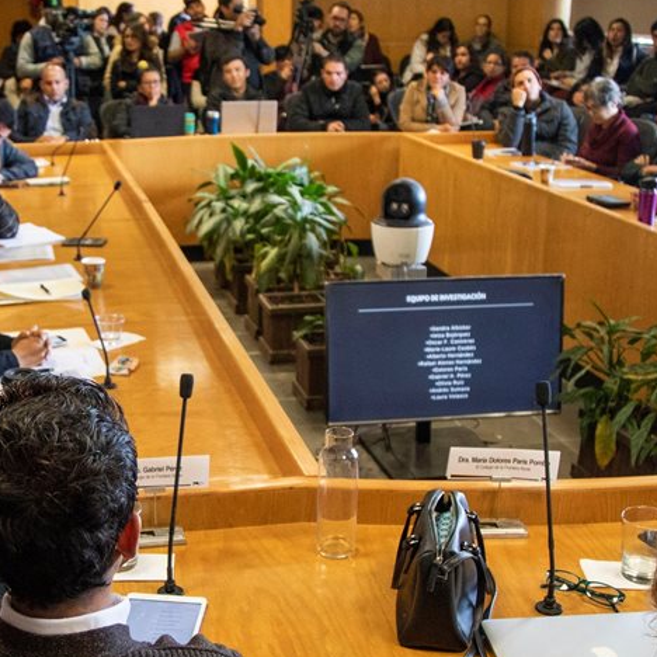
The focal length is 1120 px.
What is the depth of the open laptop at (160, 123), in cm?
710.2
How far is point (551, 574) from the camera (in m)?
1.781
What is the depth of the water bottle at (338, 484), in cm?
193.2
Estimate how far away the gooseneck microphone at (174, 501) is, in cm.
176.7
